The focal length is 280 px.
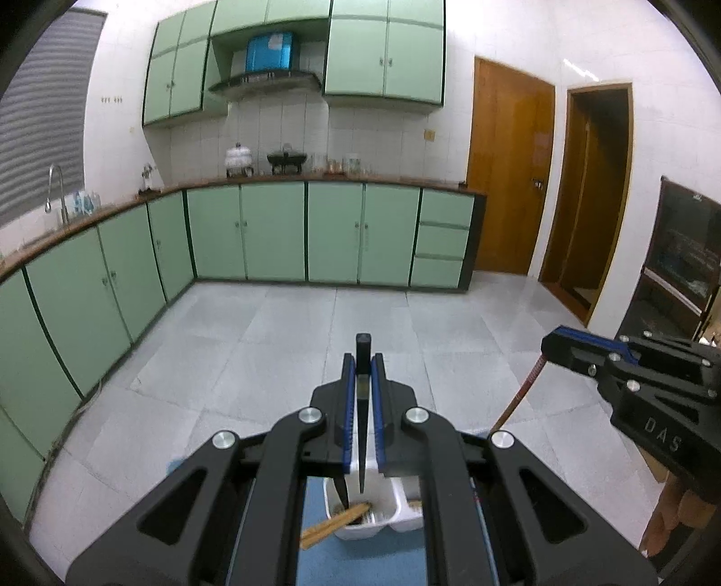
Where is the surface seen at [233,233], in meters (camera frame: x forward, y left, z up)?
(1.785, 0.917, 0.444)

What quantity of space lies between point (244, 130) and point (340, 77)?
992 millimetres

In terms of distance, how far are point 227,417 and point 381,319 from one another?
3.424 feet

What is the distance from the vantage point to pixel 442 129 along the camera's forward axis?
1.912 m

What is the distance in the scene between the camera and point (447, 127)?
1.904m

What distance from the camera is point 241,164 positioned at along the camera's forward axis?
1.744 metres

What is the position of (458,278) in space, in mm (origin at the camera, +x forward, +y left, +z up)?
(1964, -716, 125)

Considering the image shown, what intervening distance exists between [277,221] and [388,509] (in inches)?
70.65

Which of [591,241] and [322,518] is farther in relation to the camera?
[591,241]

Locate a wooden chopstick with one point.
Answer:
(334, 525)

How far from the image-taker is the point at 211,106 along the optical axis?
4.984 ft

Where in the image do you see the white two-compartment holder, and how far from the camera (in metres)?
(398, 519), 0.206 metres

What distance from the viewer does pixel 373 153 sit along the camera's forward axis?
6.649 feet

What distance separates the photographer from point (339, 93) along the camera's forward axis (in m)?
1.433

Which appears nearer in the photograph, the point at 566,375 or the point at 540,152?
the point at 566,375

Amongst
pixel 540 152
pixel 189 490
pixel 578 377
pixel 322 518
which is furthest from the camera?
pixel 540 152

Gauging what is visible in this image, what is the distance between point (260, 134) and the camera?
6.280 ft

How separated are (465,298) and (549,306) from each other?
0.814 metres

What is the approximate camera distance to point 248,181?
5.310ft

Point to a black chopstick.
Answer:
[362, 432]
